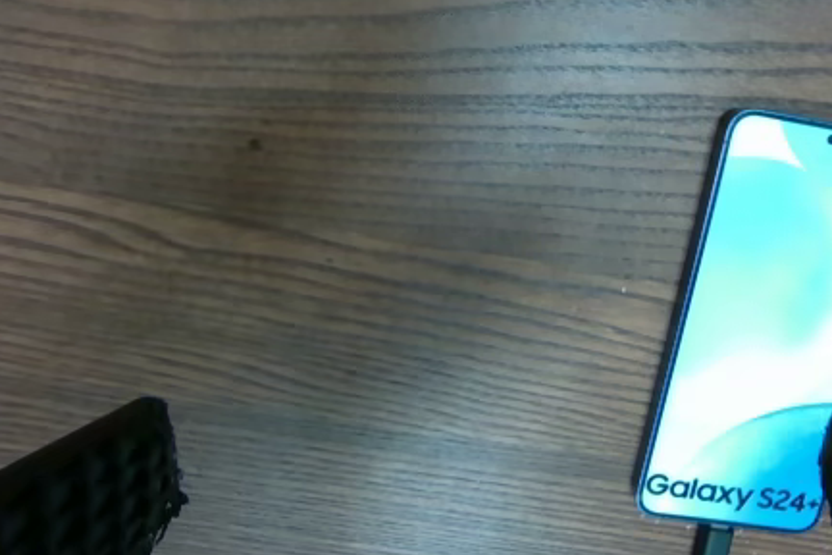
**Question:** How far is the fingertip position from the phone at [815, 182], in meters?
**Answer:** 0.176

